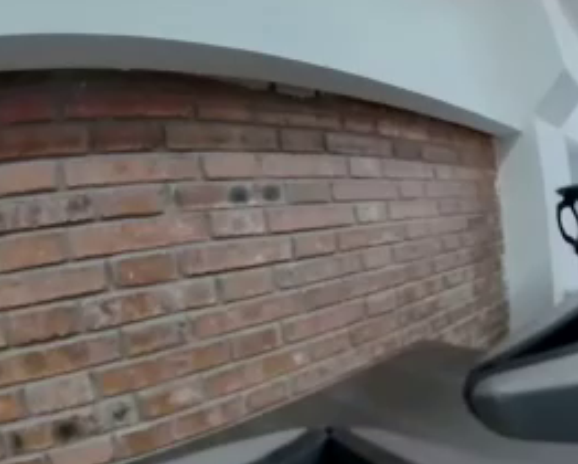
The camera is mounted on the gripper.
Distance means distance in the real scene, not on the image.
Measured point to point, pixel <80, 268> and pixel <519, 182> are 55 in apart.
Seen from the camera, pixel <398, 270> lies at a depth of 33 in.
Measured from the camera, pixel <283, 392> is 25 in away.
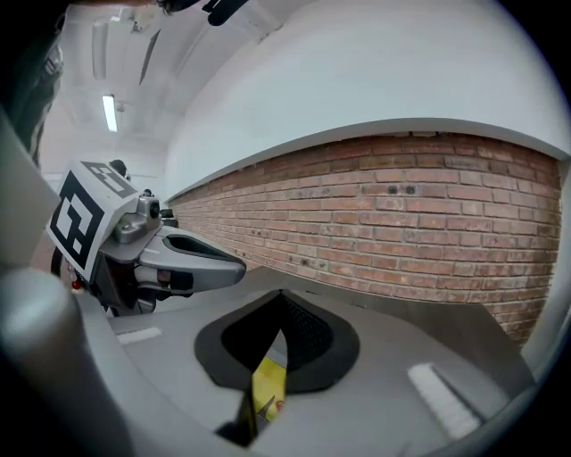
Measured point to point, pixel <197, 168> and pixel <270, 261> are 47 in apart.
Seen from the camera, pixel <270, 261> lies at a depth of 32 in.
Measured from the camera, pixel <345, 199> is 21 in away.
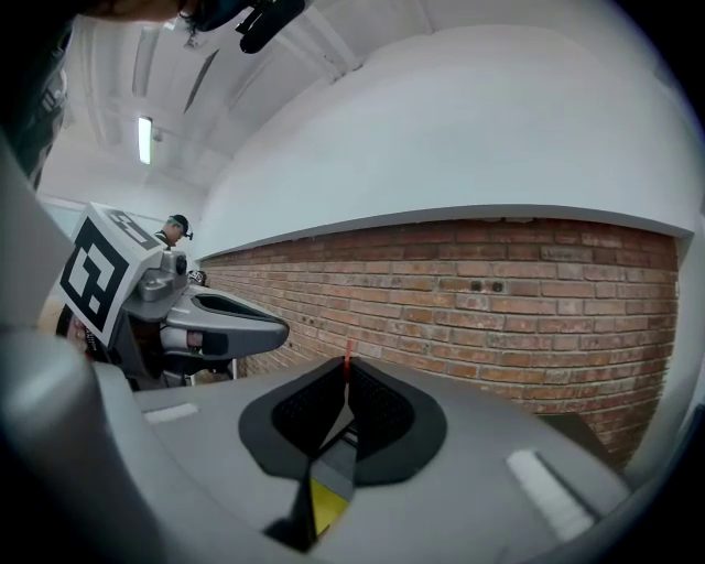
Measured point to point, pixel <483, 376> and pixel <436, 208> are 22 in apart.
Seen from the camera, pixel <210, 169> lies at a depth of 83 in.
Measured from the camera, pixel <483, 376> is 16 in away.
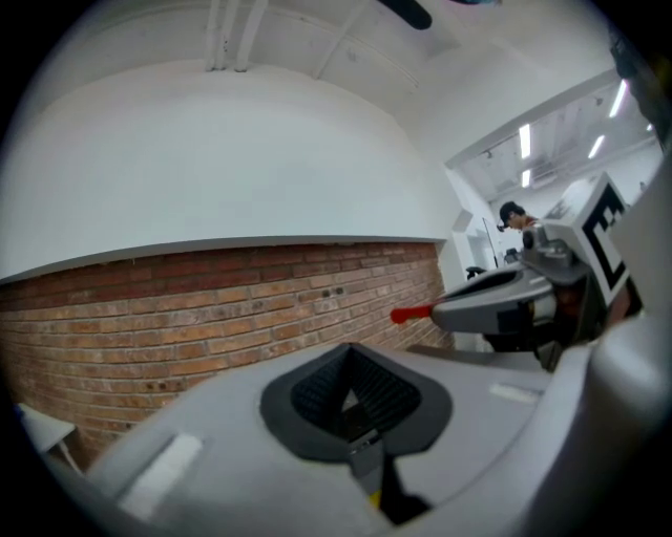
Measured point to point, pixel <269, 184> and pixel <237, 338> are 22 in apart.
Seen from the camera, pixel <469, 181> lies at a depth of 106 in.
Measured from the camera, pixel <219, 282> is 19 in away.
